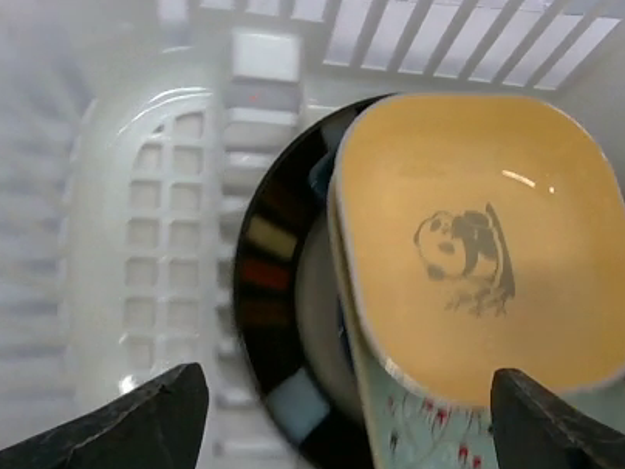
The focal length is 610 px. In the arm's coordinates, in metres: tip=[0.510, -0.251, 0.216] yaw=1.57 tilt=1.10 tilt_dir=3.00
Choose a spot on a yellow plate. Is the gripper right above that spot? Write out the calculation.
Yellow plate: pixel (494, 259)
Spot straight below the gripper: (278, 403)
Gap right in the picture ≈ 0.092 m
Gap up in the picture ≈ 0.064 m
Picture right, in the arm's axes = (cos(yaw), sin(yaw)) = (cos(1.57), sin(1.57)) = (0.001, 1.000)
Picture up, in the arm's axes = (-sin(yaw), cos(yaw)) = (-1.000, 0.001)
Move = gap right * picture right + gap up * picture up = 0.092 * (0.001, 1.000) + 0.064 * (-1.000, 0.001) = (-0.064, 0.092) m
Goal = tip + move = (0.510, -0.251) + (-0.064, 0.092) = (0.446, -0.159) m
Length of the move = sqrt((-0.064)^2 + 0.092^2) = 0.112 m
Lined up (within 0.02 m)? 0.112 >= 0.02, so no
